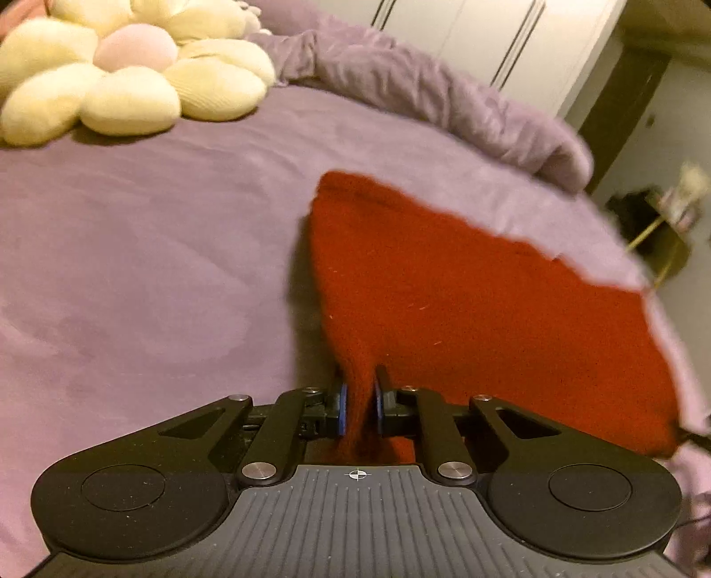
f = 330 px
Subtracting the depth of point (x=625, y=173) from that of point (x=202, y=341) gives -1829 millimetres.
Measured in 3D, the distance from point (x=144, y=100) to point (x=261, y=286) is 304 millimetres.
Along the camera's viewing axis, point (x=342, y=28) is 757 millimetres out.
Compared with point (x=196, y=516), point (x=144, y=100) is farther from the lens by 247 millimetres.
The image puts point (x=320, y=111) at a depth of 559 millimetres.
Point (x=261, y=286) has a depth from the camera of 231 millimetres.
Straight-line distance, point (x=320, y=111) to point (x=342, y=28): 488 millimetres.
